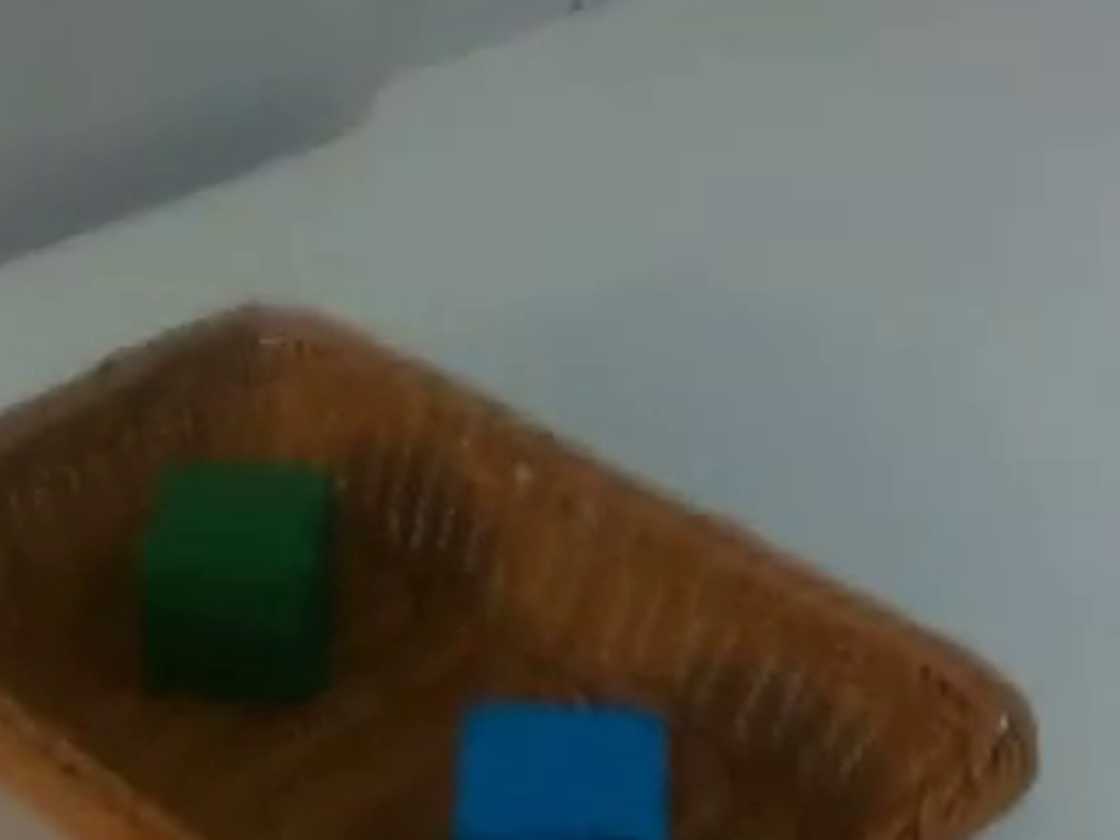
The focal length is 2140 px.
To push the green cube @ <239, 596> toward the blue cube @ <565, 785>, which side of the green cube @ <239, 596> does my hand go on, left or right, from the camera's view?
Left.
If I push the green cube @ <239, 596> from its right side, will it move away from the centre or toward the centre of the photo?
Away from the centre.
A case fits the woven wicker basket @ <845, 743> snugly. Would there be room to spare if the green cube @ <239, 596> were put in it instead?
Yes.
Which way should the wrist camera pan, left or right, to push the woven wicker basket @ <845, 743> out of the image soonest?
Left.
In a left-to-right scan of the image, is the woven wicker basket @ <845, 743> met after or before the midpoint?
After.
